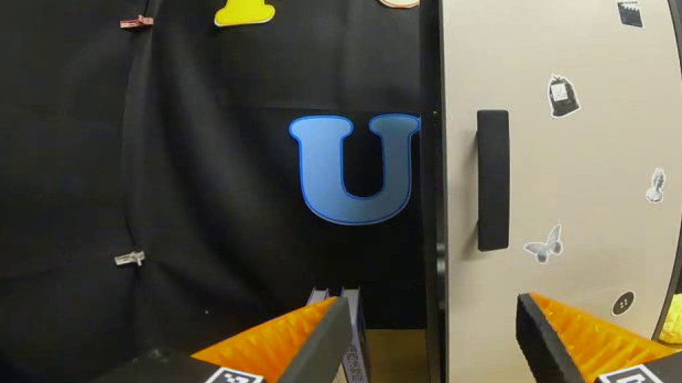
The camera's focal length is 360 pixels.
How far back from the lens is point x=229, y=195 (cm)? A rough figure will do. 88 centimetres.
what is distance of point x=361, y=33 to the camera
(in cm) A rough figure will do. 80 centimetres.
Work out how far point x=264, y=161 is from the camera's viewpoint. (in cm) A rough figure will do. 86 centimetres.
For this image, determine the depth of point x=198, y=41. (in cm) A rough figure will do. 84 centimetres.
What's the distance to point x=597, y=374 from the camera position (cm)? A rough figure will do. 7 centimetres.
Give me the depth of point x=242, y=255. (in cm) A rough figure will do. 91 centimetres.
